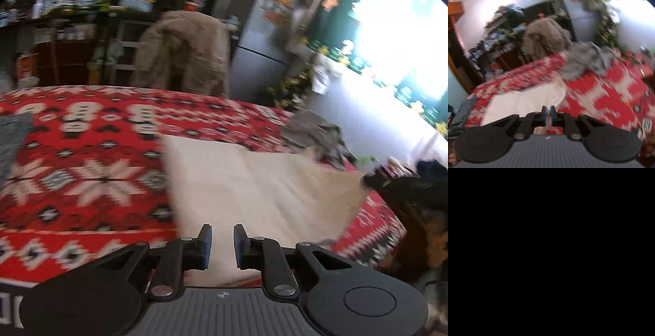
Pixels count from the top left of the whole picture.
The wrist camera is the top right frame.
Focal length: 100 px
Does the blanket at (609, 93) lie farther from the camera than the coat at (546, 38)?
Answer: no
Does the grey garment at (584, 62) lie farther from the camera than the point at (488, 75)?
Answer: no
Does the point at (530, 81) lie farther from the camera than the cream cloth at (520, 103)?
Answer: yes
